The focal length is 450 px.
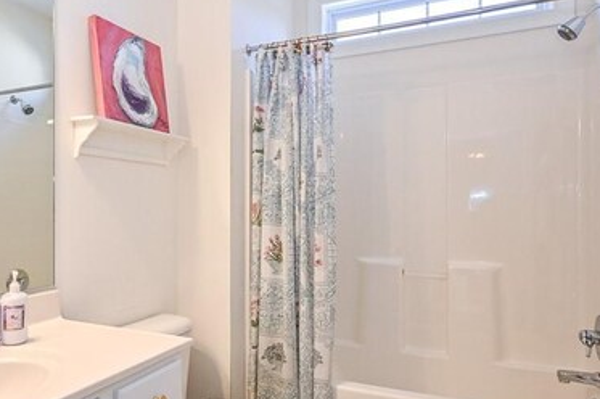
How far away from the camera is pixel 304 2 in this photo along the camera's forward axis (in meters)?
2.77

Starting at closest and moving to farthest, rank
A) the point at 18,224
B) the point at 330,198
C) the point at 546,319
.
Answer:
1. the point at 18,224
2. the point at 330,198
3. the point at 546,319

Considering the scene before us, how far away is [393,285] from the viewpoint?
258cm

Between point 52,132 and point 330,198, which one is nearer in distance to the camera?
point 52,132

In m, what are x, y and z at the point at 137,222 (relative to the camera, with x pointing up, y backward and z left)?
(-0.10, -1.78, 0.68)

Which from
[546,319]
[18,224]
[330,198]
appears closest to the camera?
[18,224]

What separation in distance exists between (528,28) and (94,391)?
2.50m

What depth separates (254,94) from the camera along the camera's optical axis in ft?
6.83

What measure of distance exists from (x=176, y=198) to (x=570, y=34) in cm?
179

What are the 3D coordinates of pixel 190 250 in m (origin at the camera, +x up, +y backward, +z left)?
(-0.24, -2.02, 0.52)

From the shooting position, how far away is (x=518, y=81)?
2452mm

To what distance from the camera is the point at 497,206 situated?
2.47 m

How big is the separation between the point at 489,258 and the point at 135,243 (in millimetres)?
1769

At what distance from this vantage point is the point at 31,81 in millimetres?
1316

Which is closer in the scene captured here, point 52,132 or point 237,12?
point 52,132

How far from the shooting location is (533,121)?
7.99 ft

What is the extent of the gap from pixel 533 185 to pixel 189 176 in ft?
5.52

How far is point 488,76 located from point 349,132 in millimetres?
725

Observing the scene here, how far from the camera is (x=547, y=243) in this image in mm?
2398

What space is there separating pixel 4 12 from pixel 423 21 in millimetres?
1606

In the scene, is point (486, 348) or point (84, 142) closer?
point (84, 142)

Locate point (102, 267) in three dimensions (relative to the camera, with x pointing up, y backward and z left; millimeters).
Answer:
(-258, -1579, 750)

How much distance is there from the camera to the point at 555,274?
93.9 inches
